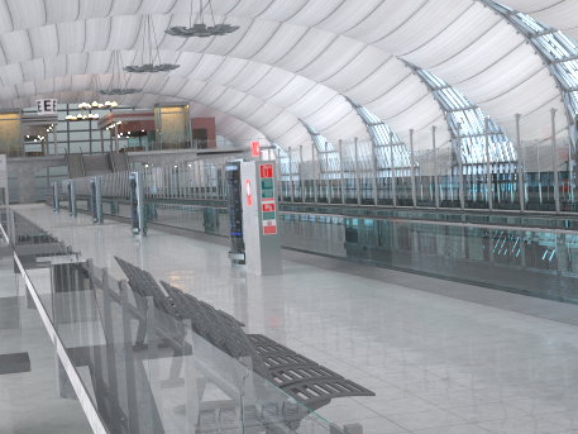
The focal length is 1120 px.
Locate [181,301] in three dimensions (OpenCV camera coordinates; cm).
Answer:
(-70, 55, 730)

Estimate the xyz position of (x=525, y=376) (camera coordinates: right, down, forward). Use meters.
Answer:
(1.74, 1.17, 8.25)

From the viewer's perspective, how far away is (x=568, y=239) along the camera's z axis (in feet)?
35.4

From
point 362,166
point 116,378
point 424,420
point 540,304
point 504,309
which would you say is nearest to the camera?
point 116,378

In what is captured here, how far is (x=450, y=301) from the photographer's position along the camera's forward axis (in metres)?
13.0

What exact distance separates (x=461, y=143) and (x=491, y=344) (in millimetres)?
7386

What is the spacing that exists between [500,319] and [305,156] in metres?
14.0

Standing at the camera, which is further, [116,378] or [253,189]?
[253,189]

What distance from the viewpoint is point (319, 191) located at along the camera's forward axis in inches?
947

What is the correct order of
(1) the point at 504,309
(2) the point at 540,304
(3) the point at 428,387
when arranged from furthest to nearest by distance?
(1) the point at 504,309 > (2) the point at 540,304 > (3) the point at 428,387

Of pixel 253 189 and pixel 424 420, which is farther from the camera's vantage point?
pixel 253 189

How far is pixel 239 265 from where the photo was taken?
19.4 meters

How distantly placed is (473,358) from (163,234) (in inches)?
968

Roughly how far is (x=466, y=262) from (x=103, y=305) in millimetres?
6955

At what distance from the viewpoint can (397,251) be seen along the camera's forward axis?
15351 millimetres

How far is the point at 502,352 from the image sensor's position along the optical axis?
9329 millimetres

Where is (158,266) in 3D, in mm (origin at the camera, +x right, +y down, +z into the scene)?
(-2425, 915, 20997)

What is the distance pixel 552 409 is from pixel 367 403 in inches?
49.4

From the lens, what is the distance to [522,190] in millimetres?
14922

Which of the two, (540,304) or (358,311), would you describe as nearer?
(540,304)

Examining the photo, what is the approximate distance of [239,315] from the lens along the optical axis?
12.9 metres

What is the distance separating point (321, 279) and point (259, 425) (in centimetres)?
1363

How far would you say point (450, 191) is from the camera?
56.6ft
